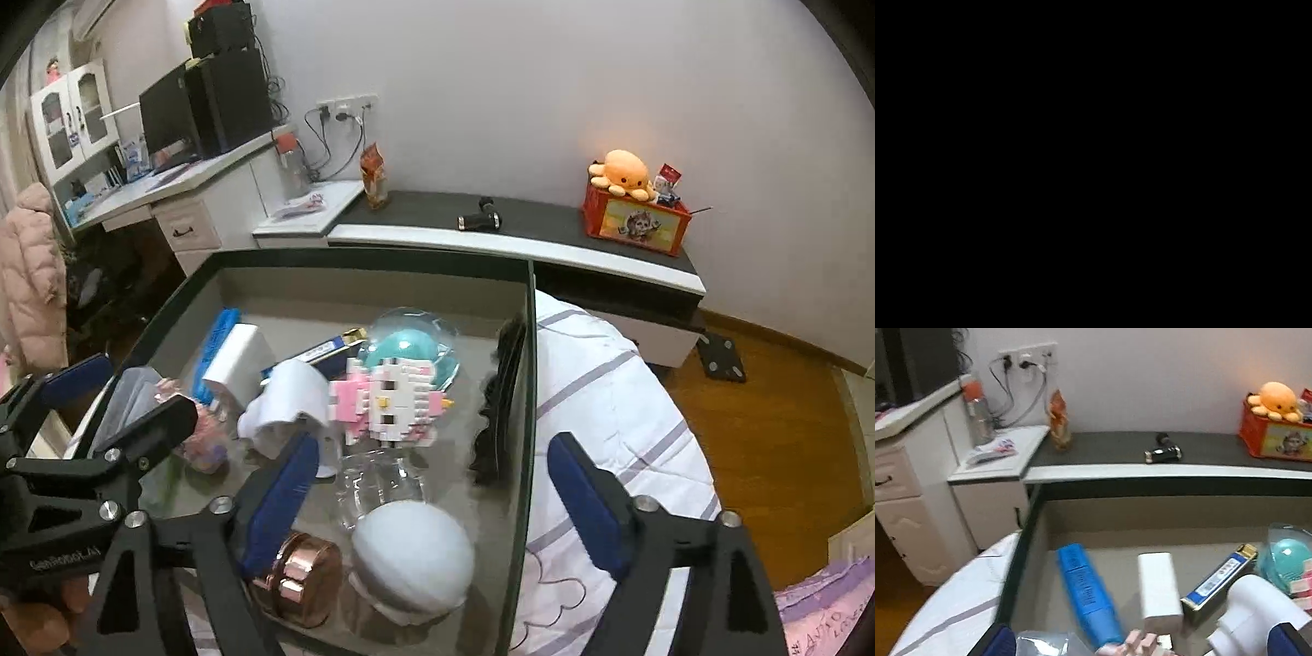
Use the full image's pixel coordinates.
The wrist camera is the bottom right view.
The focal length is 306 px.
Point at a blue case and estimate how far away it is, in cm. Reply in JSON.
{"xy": [1087, 592], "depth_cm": 21.0}
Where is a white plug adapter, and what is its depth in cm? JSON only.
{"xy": [1250, 617], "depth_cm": 16.2}
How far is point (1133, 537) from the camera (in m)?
0.270
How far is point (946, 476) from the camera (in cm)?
91.9
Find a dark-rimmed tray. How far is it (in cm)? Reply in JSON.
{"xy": [1186, 488], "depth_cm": 25.4}
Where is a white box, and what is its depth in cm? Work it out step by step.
Pixel: (1158, 588)
Edges: (1140, 596), (1177, 591)
Apparent span = √((1177 - 1140)² + (596 - 591)²) = 37 px
Real span ≈ 2.3 cm
Distance = focal length × real span / apparent span = 306 × 2.3 / 37 = 19.0 cm
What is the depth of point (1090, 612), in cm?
19.4
